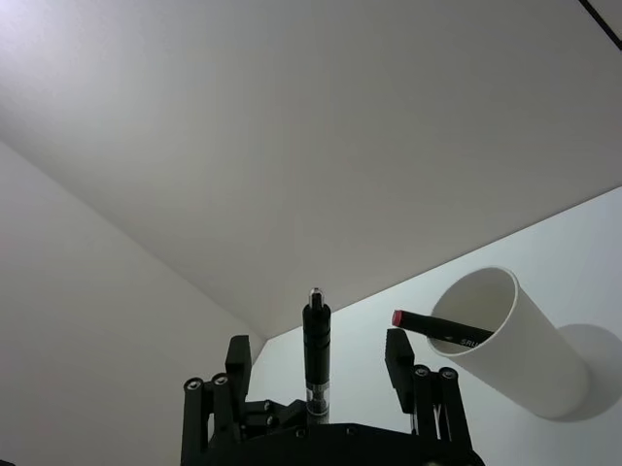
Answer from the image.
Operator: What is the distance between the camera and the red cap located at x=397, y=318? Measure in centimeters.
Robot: 32.2 centimeters
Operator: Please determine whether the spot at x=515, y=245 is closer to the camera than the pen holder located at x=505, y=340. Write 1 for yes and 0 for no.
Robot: 0
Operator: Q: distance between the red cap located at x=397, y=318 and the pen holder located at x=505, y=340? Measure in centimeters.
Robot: 8.3 centimeters
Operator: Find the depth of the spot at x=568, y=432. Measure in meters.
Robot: 0.304 meters
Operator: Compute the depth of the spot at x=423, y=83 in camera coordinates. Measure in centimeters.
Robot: 43.4 centimeters
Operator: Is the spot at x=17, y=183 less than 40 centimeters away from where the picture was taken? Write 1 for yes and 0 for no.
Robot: 0
